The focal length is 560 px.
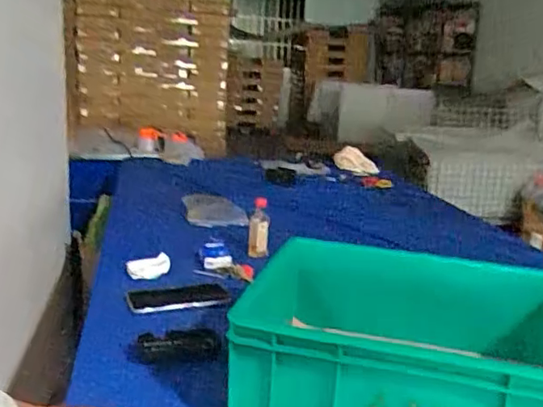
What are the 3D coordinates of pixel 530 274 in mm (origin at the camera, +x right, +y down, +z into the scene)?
(347, 96, 747)

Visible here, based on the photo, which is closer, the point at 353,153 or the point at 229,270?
the point at 229,270

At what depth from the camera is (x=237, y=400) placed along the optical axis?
60.8 centimetres

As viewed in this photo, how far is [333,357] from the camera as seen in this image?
0.550 metres

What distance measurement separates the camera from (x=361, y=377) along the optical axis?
550 mm

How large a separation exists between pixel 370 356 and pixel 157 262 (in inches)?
22.33

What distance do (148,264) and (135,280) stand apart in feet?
0.147

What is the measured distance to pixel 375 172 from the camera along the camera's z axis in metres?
1.995

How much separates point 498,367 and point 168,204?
107.3cm

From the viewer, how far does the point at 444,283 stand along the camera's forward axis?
0.773 meters

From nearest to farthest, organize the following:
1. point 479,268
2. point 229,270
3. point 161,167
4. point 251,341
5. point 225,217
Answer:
point 251,341, point 479,268, point 229,270, point 225,217, point 161,167

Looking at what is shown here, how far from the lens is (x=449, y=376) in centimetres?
52.8

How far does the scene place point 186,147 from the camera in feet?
6.518

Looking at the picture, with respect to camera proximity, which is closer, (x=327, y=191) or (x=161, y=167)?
(x=327, y=191)

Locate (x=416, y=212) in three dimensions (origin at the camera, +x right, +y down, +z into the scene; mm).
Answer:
(441, 28, 1700)

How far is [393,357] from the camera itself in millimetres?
536

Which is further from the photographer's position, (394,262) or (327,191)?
(327,191)

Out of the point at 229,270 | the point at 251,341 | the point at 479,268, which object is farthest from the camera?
the point at 229,270

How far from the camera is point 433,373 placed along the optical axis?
53.1 cm

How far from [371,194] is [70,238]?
0.923 metres

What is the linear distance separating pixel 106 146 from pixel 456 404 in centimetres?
196.5

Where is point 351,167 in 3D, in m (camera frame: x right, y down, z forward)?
(0.291, -0.130, 2.029)

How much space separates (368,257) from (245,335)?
274 millimetres
